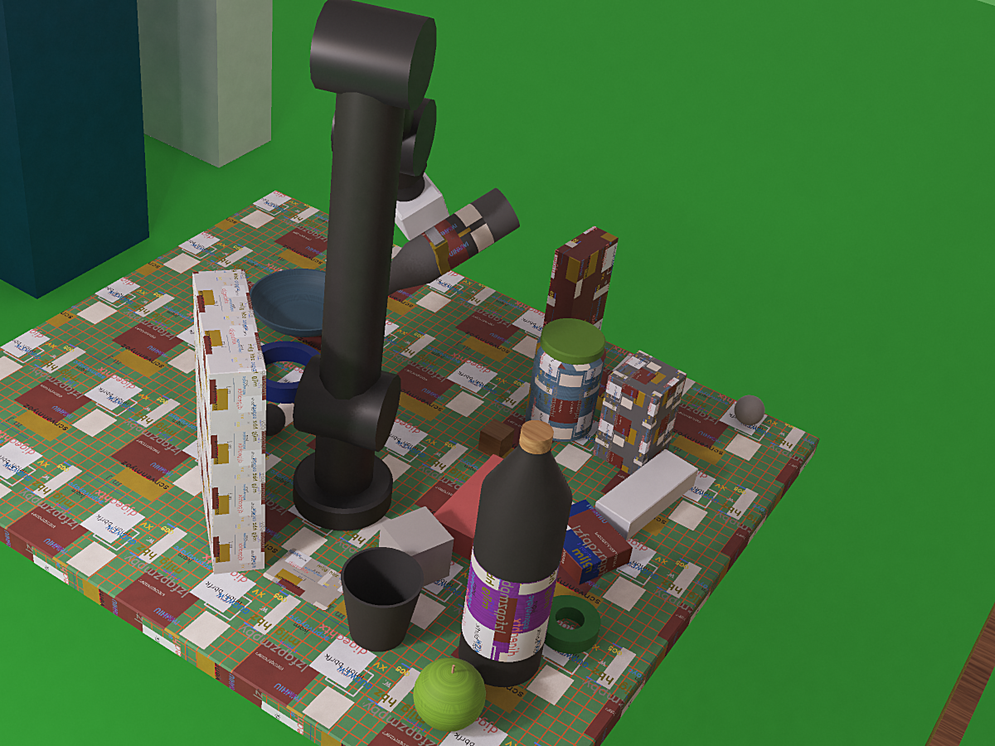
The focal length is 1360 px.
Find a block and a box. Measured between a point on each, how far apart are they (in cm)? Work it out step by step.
Block: pixel (420, 542), depth ≈ 147.2 cm
Box: pixel (230, 419), depth ≈ 135.1 cm
Gap across the image ≈ 22.9 cm
Depth gap = 147.2 − 135.1 = 12.1 cm
Total distance = √(gap across the image² + depth gap²) = √(22.9² + 12.1²) = 25.9 cm
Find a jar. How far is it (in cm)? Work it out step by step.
Position in the image: (566, 377)
Edge pixels: (531, 373), (599, 386)
Apparent span = √((599 − 531)² + (386 − 373)²) = 69 px
Actual span ≈ 8.5 cm
Depth = focal length × actual span ÷ apparent span = 1360 × 8.5 ÷ 69 = 167.5 cm
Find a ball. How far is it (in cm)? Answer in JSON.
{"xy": [749, 409], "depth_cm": 176.6}
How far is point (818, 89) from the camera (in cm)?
469.8
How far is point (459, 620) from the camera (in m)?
1.47
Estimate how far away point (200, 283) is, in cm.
142.8
